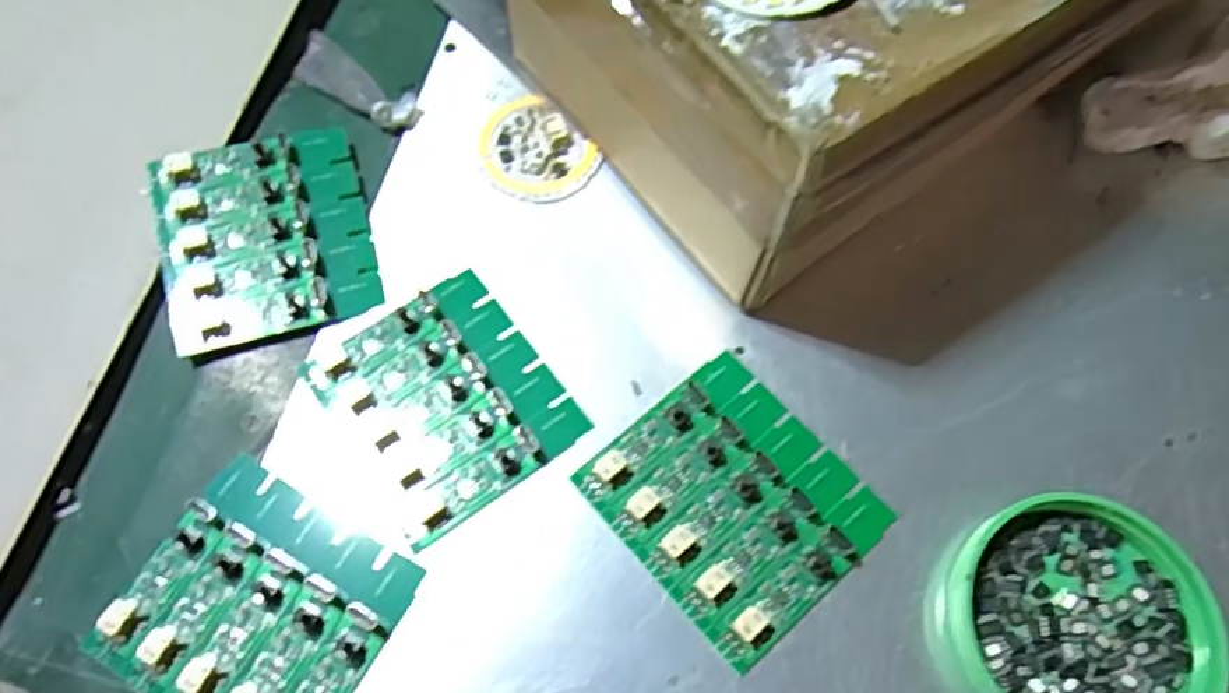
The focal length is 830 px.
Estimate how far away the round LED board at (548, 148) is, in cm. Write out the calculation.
Edge pixels: (494, 111), (578, 192)
Real size ≈ 4.0 cm
Size in pixels = sqrt((578 - 494)^2 + (192 - 111)^2) = 117 px
Distance from the camera = focal length * real size / size in pixels = 830 * 4.0 / 117 = 28.4 cm
